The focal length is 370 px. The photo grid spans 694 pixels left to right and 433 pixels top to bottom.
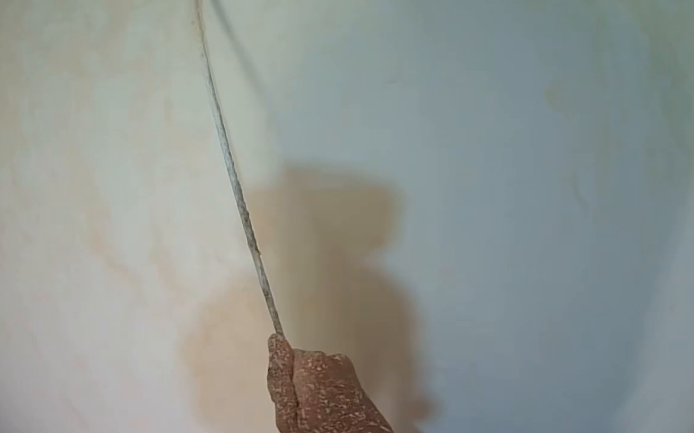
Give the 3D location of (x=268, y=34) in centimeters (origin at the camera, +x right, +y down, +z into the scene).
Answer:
(-6.5, -16.4, 29.5)

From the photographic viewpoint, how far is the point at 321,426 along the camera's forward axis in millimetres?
195

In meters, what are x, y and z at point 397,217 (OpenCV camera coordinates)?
(0.047, 0.000, 0.345)

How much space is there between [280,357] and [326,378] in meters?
0.035

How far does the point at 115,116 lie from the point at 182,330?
252 mm

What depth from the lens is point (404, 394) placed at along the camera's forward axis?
15.20 inches

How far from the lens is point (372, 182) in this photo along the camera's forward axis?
1.100 feet

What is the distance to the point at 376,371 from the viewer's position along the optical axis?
378 mm

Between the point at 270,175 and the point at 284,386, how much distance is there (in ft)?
0.613

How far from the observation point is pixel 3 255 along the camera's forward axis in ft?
1.177

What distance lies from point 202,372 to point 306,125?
1.036 ft

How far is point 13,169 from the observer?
32.0 centimetres

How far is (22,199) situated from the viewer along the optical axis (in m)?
0.332

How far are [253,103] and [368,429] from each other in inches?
10.83

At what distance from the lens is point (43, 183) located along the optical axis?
327 mm

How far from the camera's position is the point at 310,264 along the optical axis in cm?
34.9

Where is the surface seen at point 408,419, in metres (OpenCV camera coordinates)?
(0.080, 0.243, 0.396)
